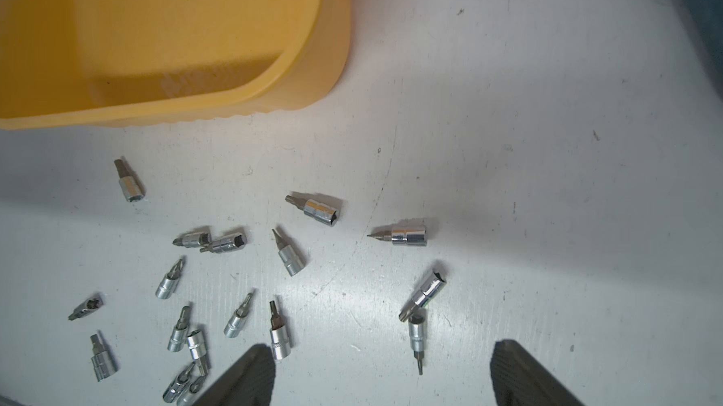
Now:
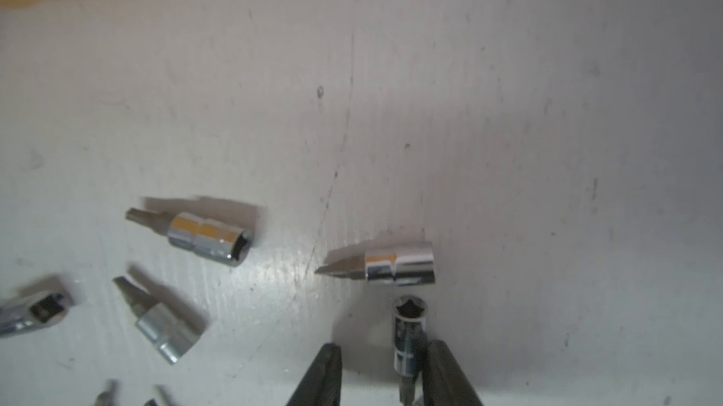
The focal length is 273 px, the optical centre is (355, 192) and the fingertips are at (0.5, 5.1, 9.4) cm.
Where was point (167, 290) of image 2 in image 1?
[292, 240]
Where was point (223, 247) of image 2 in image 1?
[327, 215]
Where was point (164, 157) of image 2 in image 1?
[305, 173]
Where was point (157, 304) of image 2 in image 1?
[288, 245]
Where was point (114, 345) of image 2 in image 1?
[260, 268]
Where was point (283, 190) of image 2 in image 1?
[357, 193]
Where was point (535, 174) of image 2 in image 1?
[482, 197]
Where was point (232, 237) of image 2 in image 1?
[331, 212]
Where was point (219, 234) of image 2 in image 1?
[326, 210]
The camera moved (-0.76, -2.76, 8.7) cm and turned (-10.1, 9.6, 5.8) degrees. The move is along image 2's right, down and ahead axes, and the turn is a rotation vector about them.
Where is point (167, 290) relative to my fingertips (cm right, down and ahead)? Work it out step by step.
In image 1: (292, 240)
Lens distortion: small
Without the rotation = (292, 240) rotated by (10.1, -9.6, -5.8) degrees = (246, 201)
Disparity in y = 201 - 290 = -89 px
Pixels from centre = 201 - 192 = 9 px
Depth = (focal length · move down - pixels from centre · move ahead) / disparity = (273 · (-2.76) - 9 · 8.7) / (-89) = (-753.48 - 78.3) / (-89) = -831.78 / (-89) = 9.3 cm
Right of the camera ≈ -6.5 cm
Down from the camera ≈ 3.1 cm
Offset = (right, down, depth) - fingertips = (-6.5, 3.1, 9.3) - (0.5, 5.1, 9.4) = (-7.0, -2.0, -0.1) cm
Between the fingers? no
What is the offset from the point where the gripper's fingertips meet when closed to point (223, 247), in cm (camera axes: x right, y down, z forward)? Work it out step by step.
In image 1: (327, 215)
Lens distortion: small
Without the rotation = (327, 215) rotated by (10.1, -9.6, -5.8) degrees = (280, 172)
Disparity in y = 172 - 247 = -75 px
Pixels from centre = 172 - 192 = -20 px
Depth = (focal length · move down - pixels from centre · move ahead) / disparity = (273 · (-2.76) - (-20) · 8.7) / (-75) = (-753.48 - (-174)) / (-75) = -579.48 / (-75) = 7.7 cm
Right of the camera ≈ -3.8 cm
Down from the camera ≈ 1.4 cm
Offset = (right, down, depth) - fingertips = (-3.8, 1.4, 7.7) - (0.5, 5.1, 9.4) = (-4.3, -3.7, -1.7) cm
Between the fingers? no
